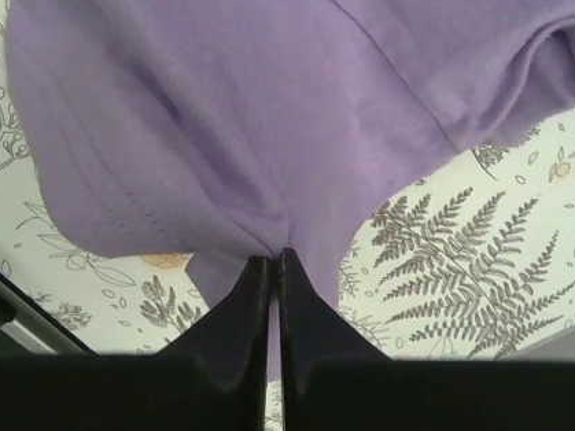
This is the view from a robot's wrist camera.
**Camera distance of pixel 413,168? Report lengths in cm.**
about 22.8 cm

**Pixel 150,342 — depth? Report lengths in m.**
about 0.287 m

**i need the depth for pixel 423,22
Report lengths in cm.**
about 19.3 cm

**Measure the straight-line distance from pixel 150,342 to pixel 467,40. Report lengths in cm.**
about 21.2 cm

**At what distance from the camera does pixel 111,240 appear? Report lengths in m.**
about 0.222 m

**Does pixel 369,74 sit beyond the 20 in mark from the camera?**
no

